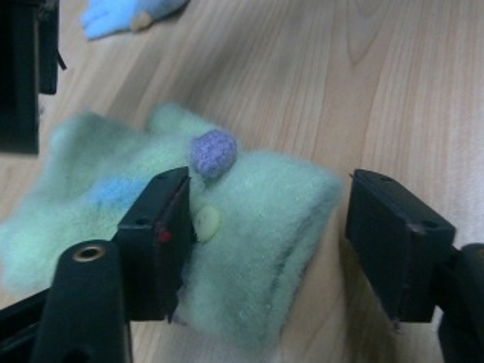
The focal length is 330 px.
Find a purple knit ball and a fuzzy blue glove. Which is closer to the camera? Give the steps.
Purple knit ball: at (214, 147), depth: about 9.7 cm
Fuzzy blue glove: at (112, 16), depth: about 26.5 cm
Comparison: 9.7 < 26.5
Closer to the camera: purple knit ball
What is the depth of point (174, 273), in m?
0.081
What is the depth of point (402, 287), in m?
0.071
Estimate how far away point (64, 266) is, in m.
0.063
